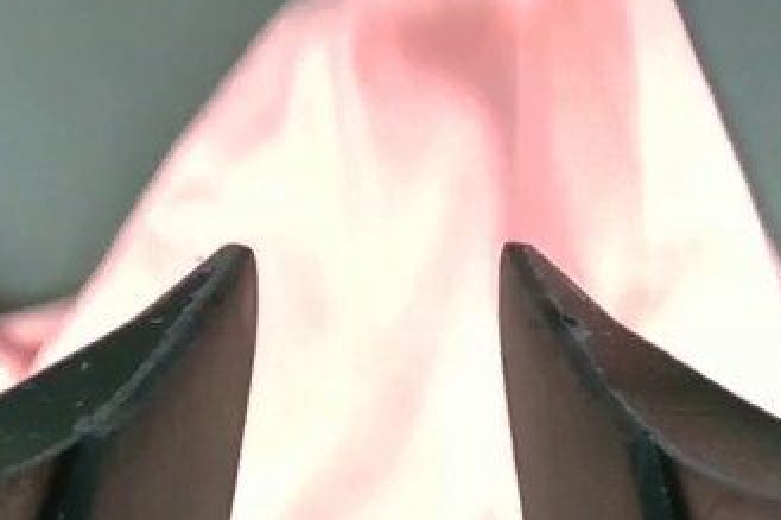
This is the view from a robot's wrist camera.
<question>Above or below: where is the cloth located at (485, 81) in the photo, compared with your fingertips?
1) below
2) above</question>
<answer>2) above</answer>
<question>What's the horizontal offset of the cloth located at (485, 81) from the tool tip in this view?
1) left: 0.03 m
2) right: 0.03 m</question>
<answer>2) right: 0.03 m</answer>
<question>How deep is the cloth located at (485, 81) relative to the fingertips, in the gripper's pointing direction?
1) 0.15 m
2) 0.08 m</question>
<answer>2) 0.08 m</answer>
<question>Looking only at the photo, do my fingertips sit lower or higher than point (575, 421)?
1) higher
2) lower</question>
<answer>1) higher</answer>
